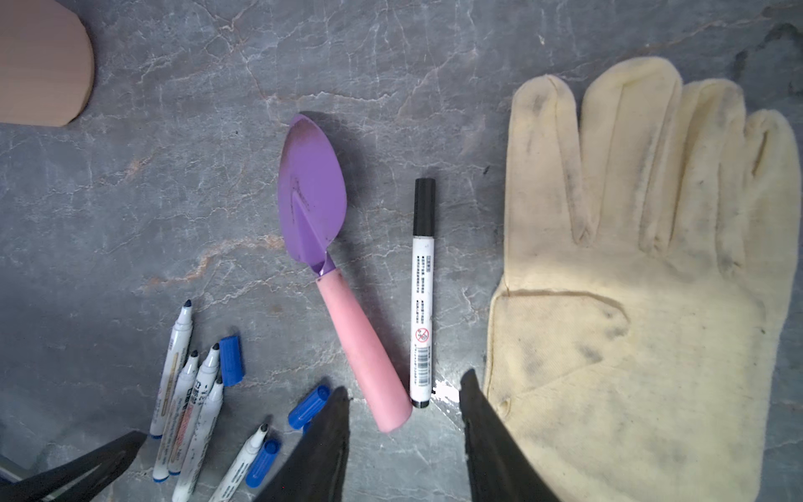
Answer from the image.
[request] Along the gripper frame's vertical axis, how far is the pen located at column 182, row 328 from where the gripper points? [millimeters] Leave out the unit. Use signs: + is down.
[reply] 81
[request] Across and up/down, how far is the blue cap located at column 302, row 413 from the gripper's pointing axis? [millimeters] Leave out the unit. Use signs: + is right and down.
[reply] -74, 110
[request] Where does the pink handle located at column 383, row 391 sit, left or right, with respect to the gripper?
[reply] left
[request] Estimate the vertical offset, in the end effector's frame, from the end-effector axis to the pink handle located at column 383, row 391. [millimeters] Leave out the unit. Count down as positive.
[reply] 68
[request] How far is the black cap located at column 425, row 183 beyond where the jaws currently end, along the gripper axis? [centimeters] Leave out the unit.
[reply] 11
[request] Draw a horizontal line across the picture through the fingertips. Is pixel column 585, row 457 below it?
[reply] yes
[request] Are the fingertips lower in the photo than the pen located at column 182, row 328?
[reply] yes
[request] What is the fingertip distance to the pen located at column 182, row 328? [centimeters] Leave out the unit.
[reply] 24
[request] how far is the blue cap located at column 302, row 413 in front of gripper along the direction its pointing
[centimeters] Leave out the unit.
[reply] 7
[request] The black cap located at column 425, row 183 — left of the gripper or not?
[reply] no
